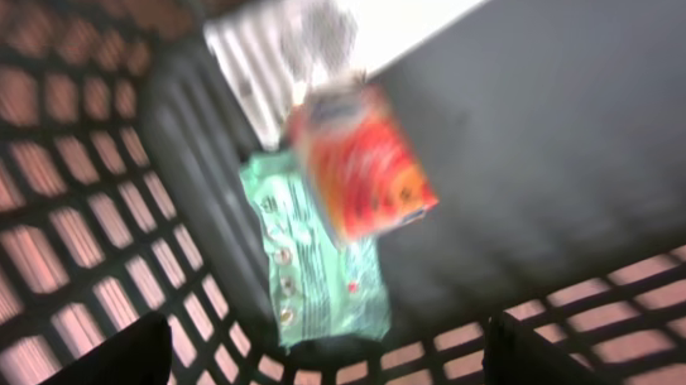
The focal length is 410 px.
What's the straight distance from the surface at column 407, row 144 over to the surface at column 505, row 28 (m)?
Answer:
Around 0.086m.
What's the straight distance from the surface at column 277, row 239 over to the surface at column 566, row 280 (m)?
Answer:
Around 0.177m.
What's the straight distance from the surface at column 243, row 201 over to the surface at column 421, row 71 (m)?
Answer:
Around 0.136m.
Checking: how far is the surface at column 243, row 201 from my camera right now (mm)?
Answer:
Around 262mm.
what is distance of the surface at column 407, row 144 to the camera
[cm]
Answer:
Around 25.3cm.
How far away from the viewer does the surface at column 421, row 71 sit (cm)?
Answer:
Around 24.4cm.
